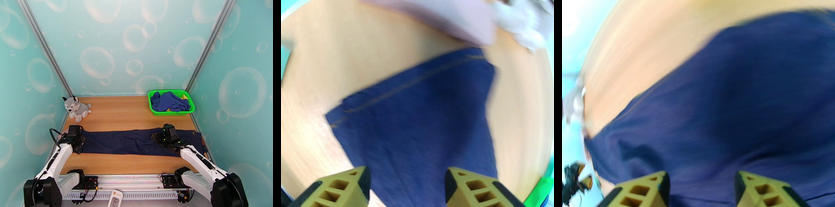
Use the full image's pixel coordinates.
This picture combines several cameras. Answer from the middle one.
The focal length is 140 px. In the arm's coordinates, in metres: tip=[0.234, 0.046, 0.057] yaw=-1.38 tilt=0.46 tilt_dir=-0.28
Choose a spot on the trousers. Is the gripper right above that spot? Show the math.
Trousers: pixel (424, 129)
Where the gripper would land: (400, 149)
Offset right in the image ≈ 0.024 m
Offset up in the image ≈ 0.021 m
Image right, in the arm's axes = (cos(yaw), sin(yaw)) = (cos(-1.38), sin(-1.38)) = (0.190, -0.982)
Image up, in the arm's axes = (-sin(yaw), cos(yaw)) = (0.982, 0.190)
Move = offset right * image right + offset up * image up = 0.024 * (0.190, -0.982) + 0.021 * (0.982, 0.190) = (0.025, -0.020) m
Target = tip + move = (0.234, 0.046) + (0.025, -0.020) = (0.259, 0.026) m
Distance to move = sqrt(0.025^2 + (-0.020)^2) = 0.032 m
Lined up (within 0.02 m)? 0.032 >= 0.02, so no
